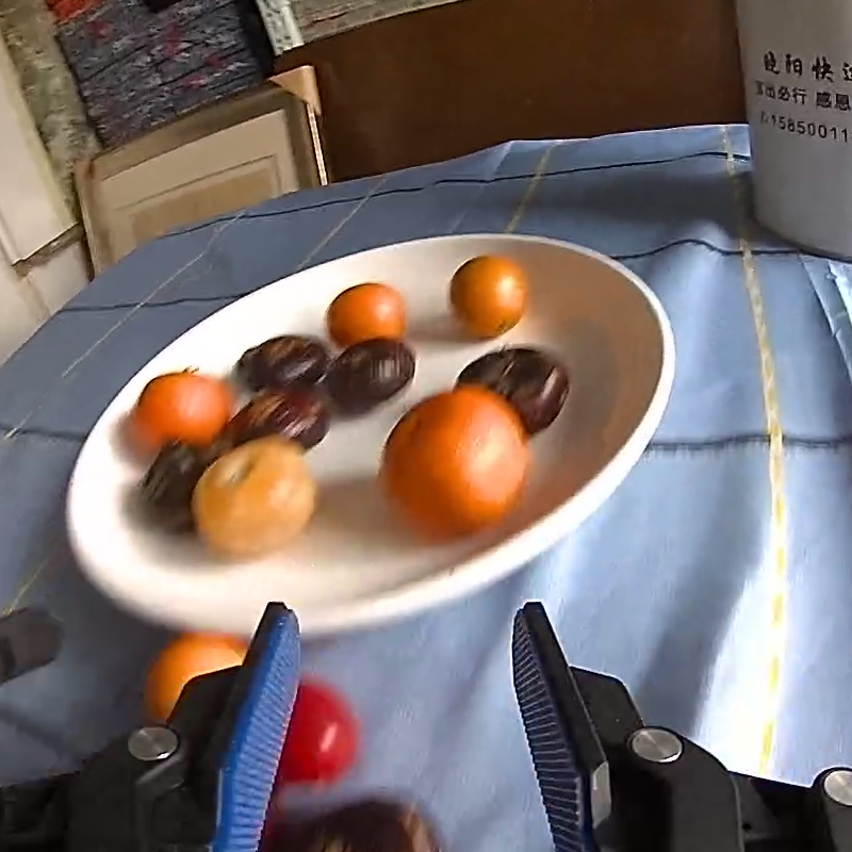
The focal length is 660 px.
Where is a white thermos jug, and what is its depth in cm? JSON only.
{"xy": [844, 20], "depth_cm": 21.4}
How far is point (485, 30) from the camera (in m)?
0.955
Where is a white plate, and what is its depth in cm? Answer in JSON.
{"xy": [359, 568], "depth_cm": 21.7}
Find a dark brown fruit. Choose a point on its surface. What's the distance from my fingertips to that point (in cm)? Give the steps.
Where the fingertips would meet: at (413, 636), depth: about 12.9 cm
Dark brown fruit: at (530, 380), depth: about 23.5 cm
Ahead = object depth - fingertip depth = 23.5 - 12.9 = 10.6 cm
Right of the fingertips: about 4.4 cm
Down from the fingertips: about -6.4 cm
Distance = sqrt(ahead^2 + right^2 + down^2) = sqrt(10.6^2 + 4.4^2 + (-6.4)^2) = 13.1 cm
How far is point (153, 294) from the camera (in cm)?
53.8
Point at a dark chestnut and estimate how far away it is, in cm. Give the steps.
Location: (371, 371)
Opposite edges: (330, 396), (409, 348)
Apparent span = sqrt((409 - 330)^2 + (396 - 348)^2) = 92 px
Real span: about 4.0 cm
Distance = focal length * real span / apparent span = 660 * 4.0 / 92 = 28.7 cm
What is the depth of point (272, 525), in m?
0.216
